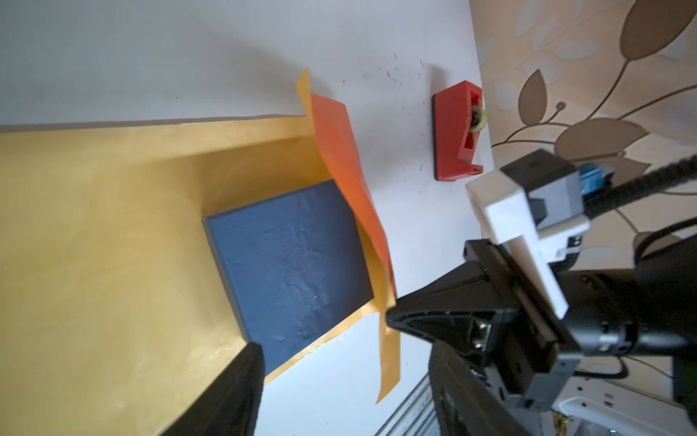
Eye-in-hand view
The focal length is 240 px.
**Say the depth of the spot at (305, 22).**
31.1 centimeters

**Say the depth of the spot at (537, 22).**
52.4 centimeters

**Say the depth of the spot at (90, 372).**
19.5 centimeters

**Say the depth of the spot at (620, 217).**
51.8 centimeters

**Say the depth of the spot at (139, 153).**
21.5 centimeters

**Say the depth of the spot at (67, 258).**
18.9 centimeters

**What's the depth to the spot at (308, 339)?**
22.3 centimeters

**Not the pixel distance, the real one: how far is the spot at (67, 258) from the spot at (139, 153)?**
9.4 centimeters

